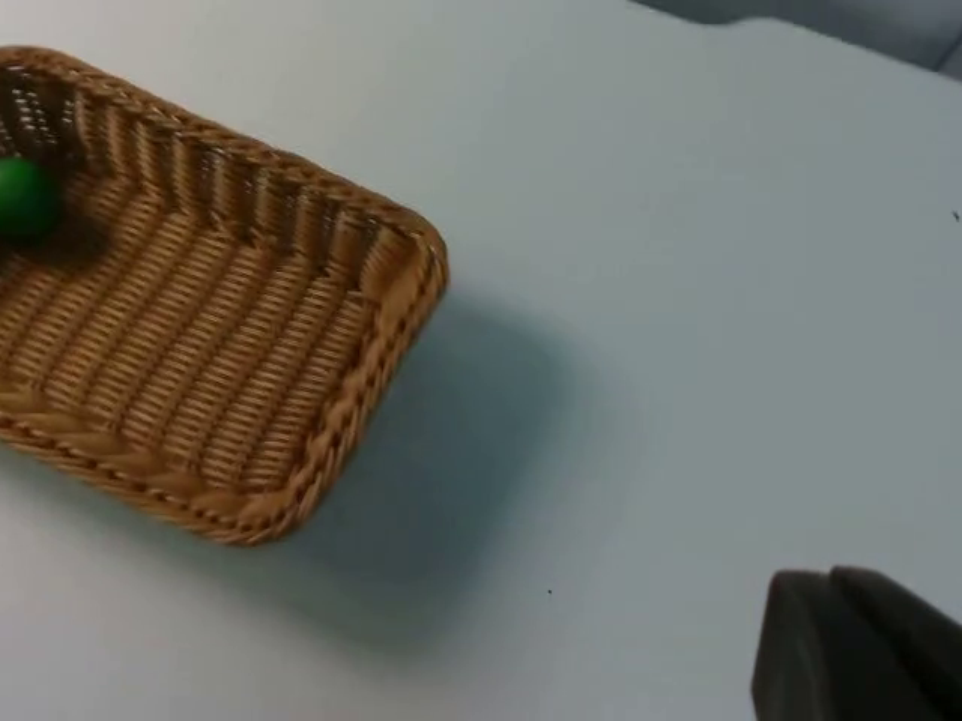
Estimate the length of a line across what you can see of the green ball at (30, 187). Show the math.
Physical span ≈ 4.1 cm
Opposite edges: (30, 161), (30, 236)
Span in the image = 236 - 161 = 75 px
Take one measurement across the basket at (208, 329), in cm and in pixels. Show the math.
Physical span ≈ 19.4 cm
Opposite edges: (85, 480), (237, 135)
Span in the image = √((237 - 85)² + (480 - 135)²) = 377 px
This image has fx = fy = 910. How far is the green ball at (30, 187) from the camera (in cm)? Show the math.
Depth = focal length × physical span / span in the image = 910 × 4.1 / 75 = 49.7 cm
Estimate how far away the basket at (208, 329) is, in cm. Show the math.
Depth = focal length × physical span / span in the image = 910 × 19.4 / 377 = 46.8 cm
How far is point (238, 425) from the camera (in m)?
0.477
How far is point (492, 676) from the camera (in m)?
0.453
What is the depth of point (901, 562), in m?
0.494
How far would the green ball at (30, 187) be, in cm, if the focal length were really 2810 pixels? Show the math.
Depth = focal length × physical span / span in the image = 2810 × 4.1 / 75 = 153.6 cm
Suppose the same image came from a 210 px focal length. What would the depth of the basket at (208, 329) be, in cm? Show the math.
Depth = focal length × physical span / span in the image = 210 × 19.4 / 377 = 10.8 cm
